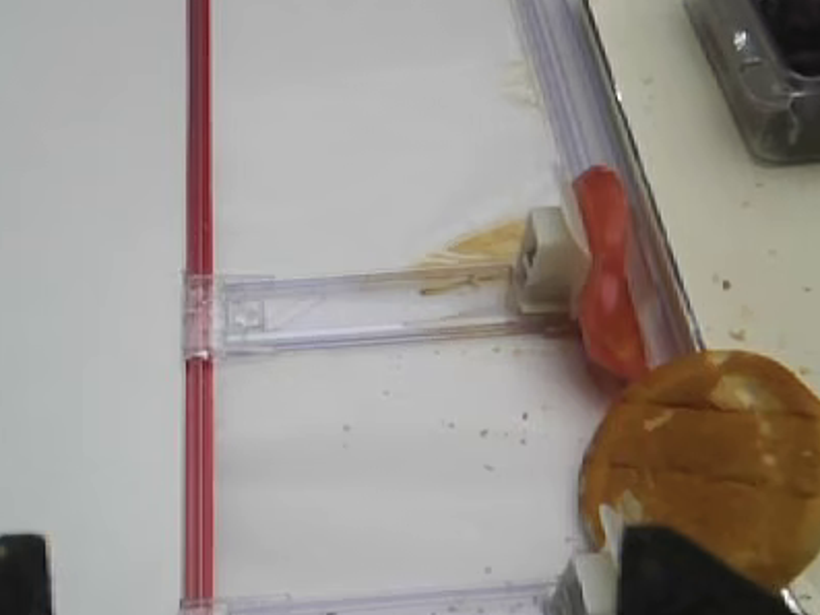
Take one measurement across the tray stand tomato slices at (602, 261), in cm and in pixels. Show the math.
Physical span ~ 8.5 cm
Endpoints: (590, 168), (618, 383)
Span in pixels = sqrt((618 - 590)**2 + (383 - 168)**2) = 217 px
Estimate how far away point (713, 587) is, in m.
0.099
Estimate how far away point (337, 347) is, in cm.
39.8
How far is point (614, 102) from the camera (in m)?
0.447
